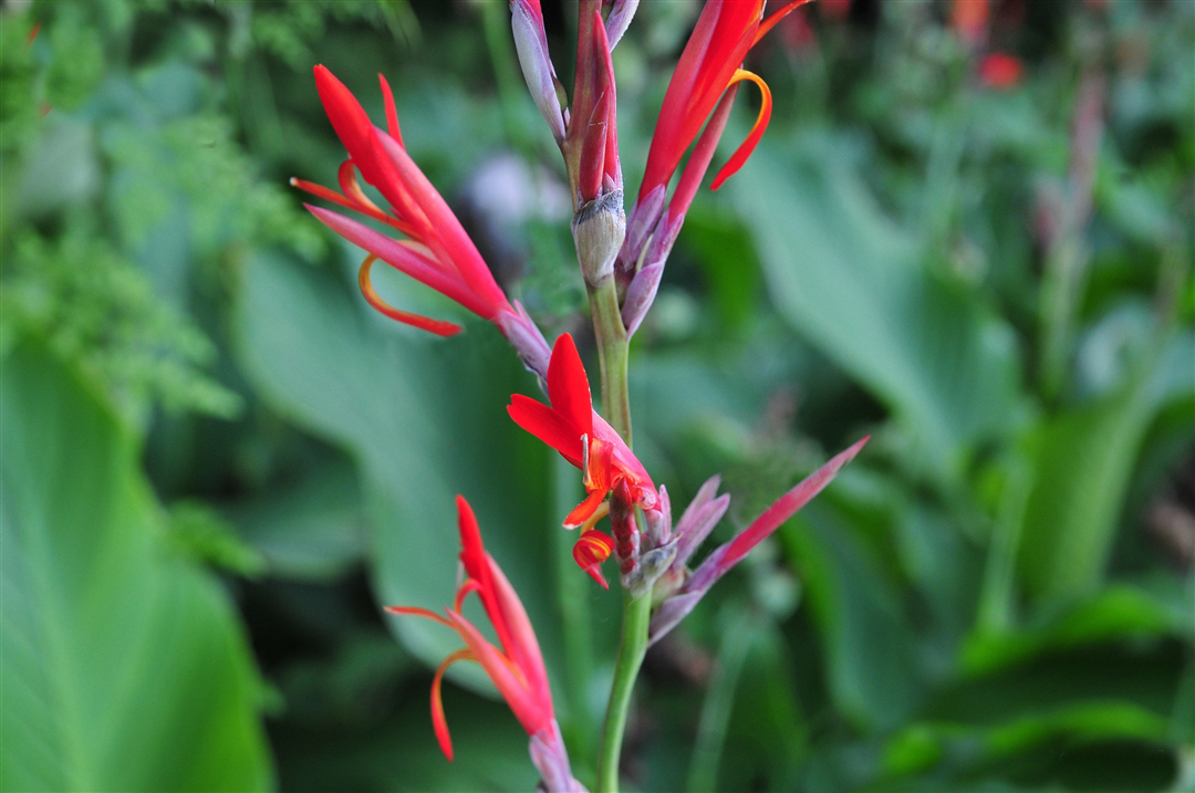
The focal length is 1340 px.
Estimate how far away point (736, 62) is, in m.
0.21
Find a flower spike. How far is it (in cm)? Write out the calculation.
Position in the image: (409, 219)
Edges: (317, 65), (541, 376)
Span in pixels = sqrt((541 - 317)**2 + (376 - 65)**2) = 383 px
Real span ~ 6.3 cm
Distance = focal length * real span / span in pixels = 1340 * 6.3 / 383 = 22.0 cm
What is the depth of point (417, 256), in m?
0.23
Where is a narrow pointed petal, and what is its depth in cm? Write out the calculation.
Position in the image: (746, 543)
Edges: (647, 632), (868, 436)
Span in pixels = sqrt((868 - 647)**2 + (632 - 436)**2) = 295 px
Real span ~ 4.9 cm
Distance = focal length * real span / span in pixels = 1340 * 4.9 / 295 = 22.3 cm
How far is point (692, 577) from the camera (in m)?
0.22
